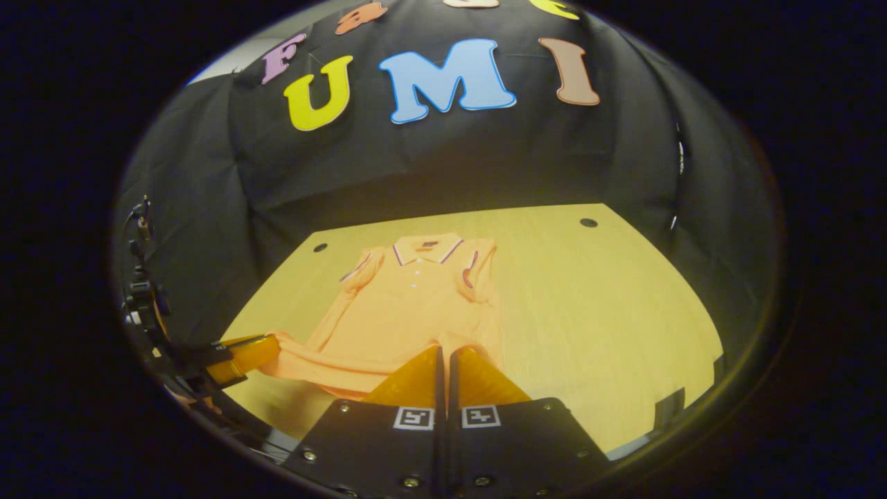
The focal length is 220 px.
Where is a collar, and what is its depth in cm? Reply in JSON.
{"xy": [432, 248], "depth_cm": 53.2}
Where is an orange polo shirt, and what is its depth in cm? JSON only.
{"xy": [417, 300], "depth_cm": 39.9}
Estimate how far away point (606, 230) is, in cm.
48.5
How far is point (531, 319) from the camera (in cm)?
32.3
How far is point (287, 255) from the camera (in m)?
0.778
